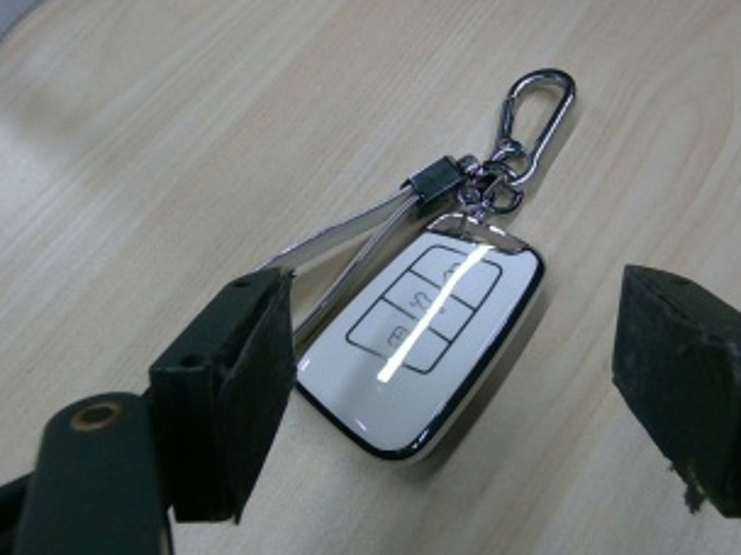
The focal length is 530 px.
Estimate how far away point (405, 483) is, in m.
0.131
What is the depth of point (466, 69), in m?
0.183
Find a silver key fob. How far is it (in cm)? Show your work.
Location: (398, 361)
Edge pixels: (342, 429), (508, 235)
Apparent size = sqrt((508 - 342)^2 + (429 - 235)^2) = 255 px
Actual size: about 6.4 cm
Depth = focal length * actual size / apparent size = 530 * 6.4 / 255 = 13.3 cm
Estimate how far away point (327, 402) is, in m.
0.126
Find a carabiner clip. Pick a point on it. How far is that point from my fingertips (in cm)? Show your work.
Where the fingertips would meet: pixel (459, 298), depth: about 11.4 cm
Carabiner clip: pixel (510, 149), depth: about 16.2 cm
Ahead = object depth - fingertip depth = 16.2 - 11.4 = 4.8 cm
Right of the fingertips: about 2.0 cm
Down from the fingertips: about -4.2 cm
Distance = sqrt(ahead^2 + right^2 + down^2) = sqrt(4.8^2 + 2.0^2 + (-4.2)^2) = 6.7 cm
